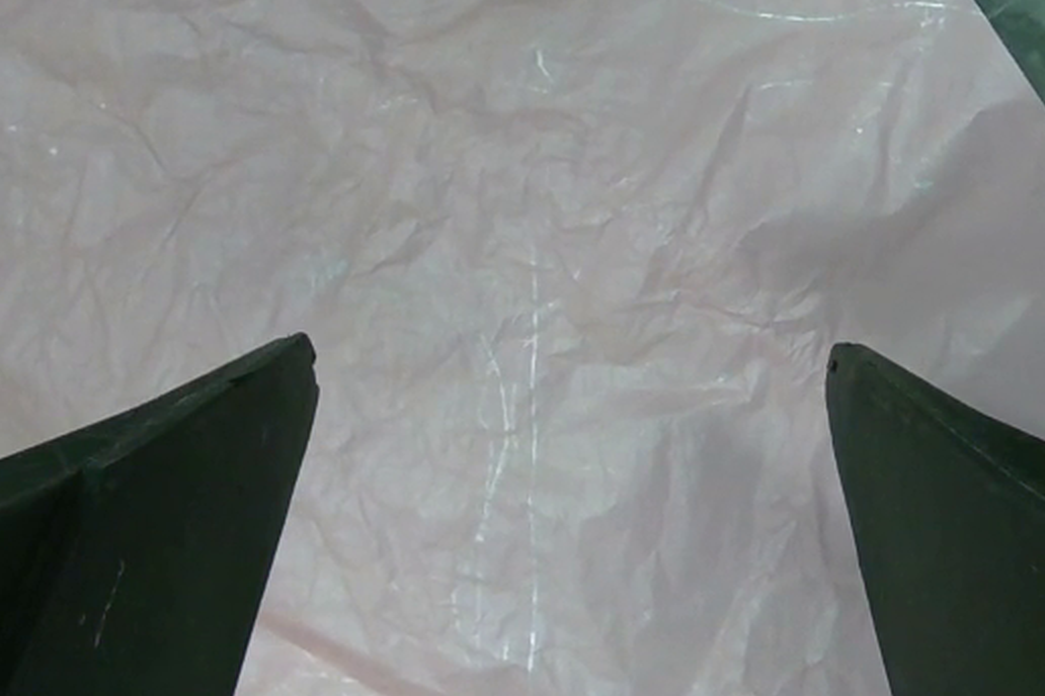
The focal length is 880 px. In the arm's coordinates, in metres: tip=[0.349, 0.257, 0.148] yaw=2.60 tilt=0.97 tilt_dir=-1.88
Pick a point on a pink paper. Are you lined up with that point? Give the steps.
Pink paper: pixel (478, 71)
Going straight down, the gripper lands at: (716, 335)
Error right in the image ~ -0.081 m
Error up in the image ~ 0.089 m
Image right, in the arm's axes = (cos(yaw), sin(yaw)) = (cos(2.60), sin(2.60)) = (-0.857, 0.516)
Image up, in the arm's axes = (-sin(yaw), cos(yaw)) = (-0.516, -0.857)
Move = error right * image right + error up * image up = -0.081 * (-0.857, 0.516) + 0.089 * (-0.516, -0.857) = (0.023, -0.118) m
New position = tip + move = (0.349, 0.257) + (0.023, -0.118) = (0.372, 0.139) m
Distance to move = sqrt(0.023**2 + (-0.118)**2) = 0.120 m
Lined up (within 0.02 m)? 0.120 >= 0.02, so no
